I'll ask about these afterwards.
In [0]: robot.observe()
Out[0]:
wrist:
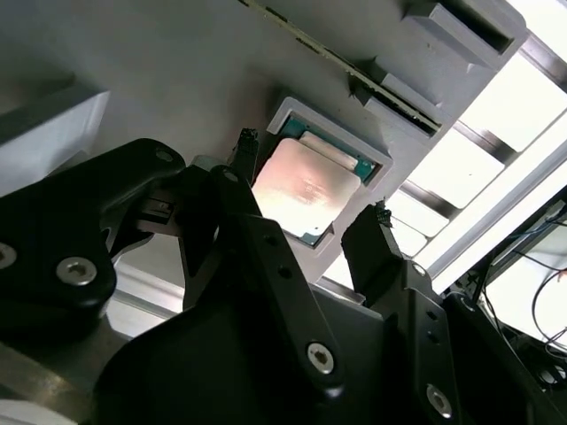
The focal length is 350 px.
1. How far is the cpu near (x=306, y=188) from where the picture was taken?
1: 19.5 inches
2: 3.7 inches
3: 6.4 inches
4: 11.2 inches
3
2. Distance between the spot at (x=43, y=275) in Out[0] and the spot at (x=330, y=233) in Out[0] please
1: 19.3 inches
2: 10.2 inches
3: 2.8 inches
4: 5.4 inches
4
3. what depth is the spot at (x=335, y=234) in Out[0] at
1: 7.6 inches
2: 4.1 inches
1
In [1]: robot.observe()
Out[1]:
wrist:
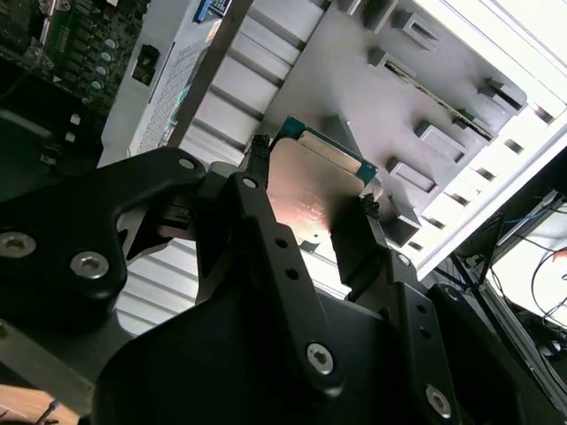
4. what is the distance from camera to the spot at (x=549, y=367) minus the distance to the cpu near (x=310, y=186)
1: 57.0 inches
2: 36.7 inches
2
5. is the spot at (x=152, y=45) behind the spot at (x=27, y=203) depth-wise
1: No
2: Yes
2
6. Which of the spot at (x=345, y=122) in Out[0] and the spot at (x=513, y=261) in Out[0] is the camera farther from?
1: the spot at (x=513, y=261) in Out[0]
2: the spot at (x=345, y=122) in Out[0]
1
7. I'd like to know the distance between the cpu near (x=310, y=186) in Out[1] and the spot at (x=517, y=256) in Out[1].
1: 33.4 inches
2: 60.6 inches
2
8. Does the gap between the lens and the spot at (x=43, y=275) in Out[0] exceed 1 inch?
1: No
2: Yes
2
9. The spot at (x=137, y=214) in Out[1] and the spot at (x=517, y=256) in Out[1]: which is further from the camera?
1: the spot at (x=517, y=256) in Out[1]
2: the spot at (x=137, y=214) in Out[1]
1
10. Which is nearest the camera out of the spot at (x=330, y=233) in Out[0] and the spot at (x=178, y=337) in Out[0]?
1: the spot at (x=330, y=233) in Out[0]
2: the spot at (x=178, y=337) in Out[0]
2
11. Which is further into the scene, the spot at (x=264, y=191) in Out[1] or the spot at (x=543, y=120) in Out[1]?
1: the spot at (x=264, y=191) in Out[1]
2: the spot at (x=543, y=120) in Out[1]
2
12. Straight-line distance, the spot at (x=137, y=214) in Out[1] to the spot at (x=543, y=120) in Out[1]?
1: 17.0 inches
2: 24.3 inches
1
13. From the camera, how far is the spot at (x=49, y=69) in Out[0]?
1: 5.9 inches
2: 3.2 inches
1
